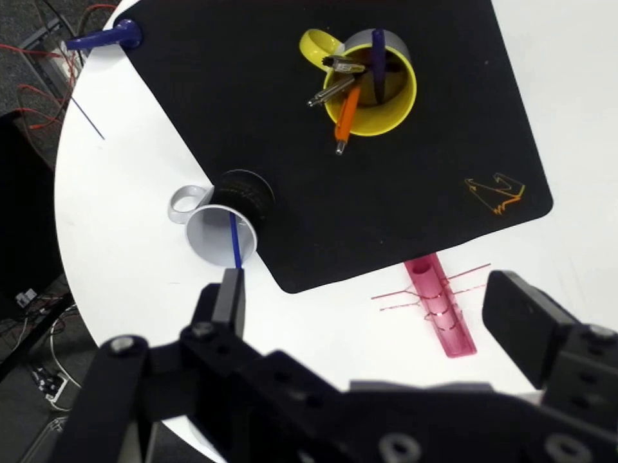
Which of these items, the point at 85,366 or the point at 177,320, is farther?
the point at 85,366

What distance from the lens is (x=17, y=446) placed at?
2.481 meters

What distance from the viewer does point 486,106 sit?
0.502 m

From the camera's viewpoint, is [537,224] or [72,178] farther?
[72,178]

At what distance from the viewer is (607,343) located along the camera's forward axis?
116 mm

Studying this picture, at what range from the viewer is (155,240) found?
2.231ft

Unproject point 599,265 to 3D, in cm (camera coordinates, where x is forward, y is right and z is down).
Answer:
(58.7, 35.2, 4.2)

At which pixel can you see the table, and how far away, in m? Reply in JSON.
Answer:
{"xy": [122, 206], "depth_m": 0.658}

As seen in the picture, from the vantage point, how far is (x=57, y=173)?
0.649 metres

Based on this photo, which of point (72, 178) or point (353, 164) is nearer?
point (353, 164)

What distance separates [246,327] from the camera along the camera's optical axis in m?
0.743

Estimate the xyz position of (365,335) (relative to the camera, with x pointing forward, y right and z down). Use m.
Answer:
(0.710, 0.084, 0.157)

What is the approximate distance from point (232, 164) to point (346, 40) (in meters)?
0.204

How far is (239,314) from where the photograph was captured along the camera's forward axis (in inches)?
5.15

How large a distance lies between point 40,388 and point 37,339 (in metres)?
1.059

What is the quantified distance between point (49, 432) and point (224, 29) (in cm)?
257.2

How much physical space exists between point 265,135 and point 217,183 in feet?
0.288

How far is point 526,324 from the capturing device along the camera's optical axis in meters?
0.142
